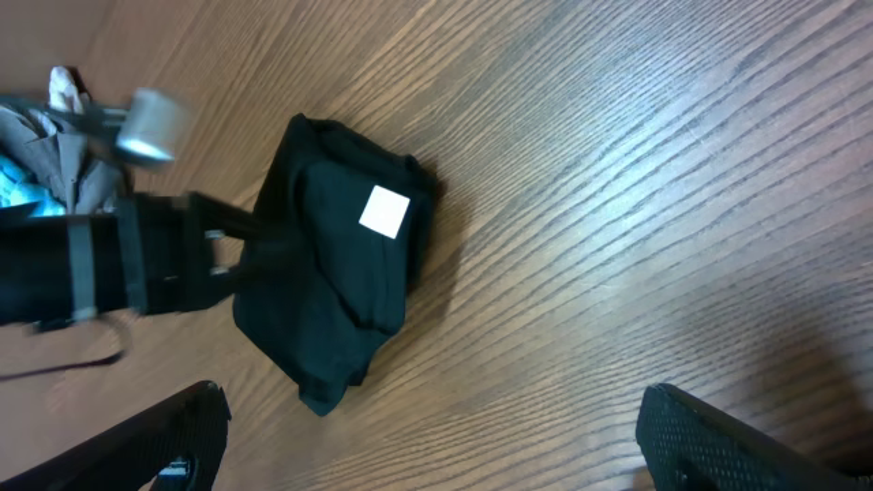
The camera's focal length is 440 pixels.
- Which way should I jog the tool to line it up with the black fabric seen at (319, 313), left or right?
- Confirmed: left.
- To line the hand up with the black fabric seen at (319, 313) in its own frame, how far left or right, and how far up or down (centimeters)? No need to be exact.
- Shift 10cm to the left and 14cm down.
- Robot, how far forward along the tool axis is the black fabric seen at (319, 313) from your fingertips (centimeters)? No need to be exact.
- Around 25cm to go.
